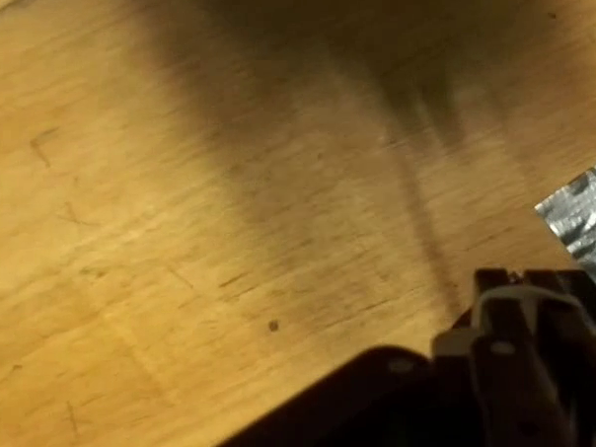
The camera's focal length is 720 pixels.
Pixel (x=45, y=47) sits 243 millimeters from the camera.
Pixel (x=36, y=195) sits 264 millimeters from the camera.
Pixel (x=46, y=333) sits 286 millimeters from the camera.
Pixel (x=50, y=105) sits 251 millimeters from the camera.
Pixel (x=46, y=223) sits 268 millimeters from the camera.
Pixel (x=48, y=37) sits 242 millimeters from the camera.
